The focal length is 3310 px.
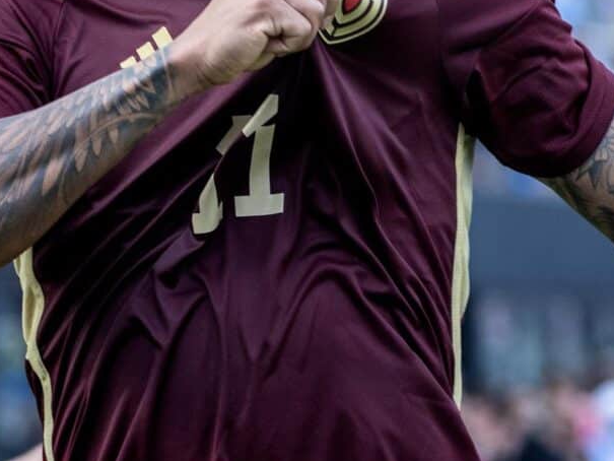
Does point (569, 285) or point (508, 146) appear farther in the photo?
point (569, 285)

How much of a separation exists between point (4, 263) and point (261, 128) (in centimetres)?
55

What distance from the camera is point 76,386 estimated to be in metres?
5.27

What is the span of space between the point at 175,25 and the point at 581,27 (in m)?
28.5

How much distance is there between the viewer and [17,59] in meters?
5.23

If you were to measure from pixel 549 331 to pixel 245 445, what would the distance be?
2646cm

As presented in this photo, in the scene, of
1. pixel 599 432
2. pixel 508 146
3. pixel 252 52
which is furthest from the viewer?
pixel 599 432

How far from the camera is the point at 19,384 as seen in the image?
21281 millimetres

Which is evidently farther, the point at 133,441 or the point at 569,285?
the point at 569,285

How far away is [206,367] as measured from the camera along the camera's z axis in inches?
200

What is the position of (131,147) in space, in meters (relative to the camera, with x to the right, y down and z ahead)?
(-0.26, -0.12, 4.86)

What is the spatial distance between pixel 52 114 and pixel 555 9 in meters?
1.07

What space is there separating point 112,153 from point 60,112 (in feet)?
0.39

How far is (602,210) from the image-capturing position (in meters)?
5.62

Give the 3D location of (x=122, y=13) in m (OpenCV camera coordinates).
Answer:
(-0.30, -0.35, 5.34)

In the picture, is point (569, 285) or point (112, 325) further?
point (569, 285)

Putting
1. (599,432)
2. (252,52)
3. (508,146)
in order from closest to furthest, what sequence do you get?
(252,52)
(508,146)
(599,432)

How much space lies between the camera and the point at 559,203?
2654cm

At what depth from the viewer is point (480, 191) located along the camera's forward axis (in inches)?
1010

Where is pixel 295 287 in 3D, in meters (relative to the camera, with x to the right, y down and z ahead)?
(-0.02, 0.09, 5.12)

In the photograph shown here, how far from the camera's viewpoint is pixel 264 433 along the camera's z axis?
5.01m

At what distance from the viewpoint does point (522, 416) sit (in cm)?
2350

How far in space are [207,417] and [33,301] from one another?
523mm
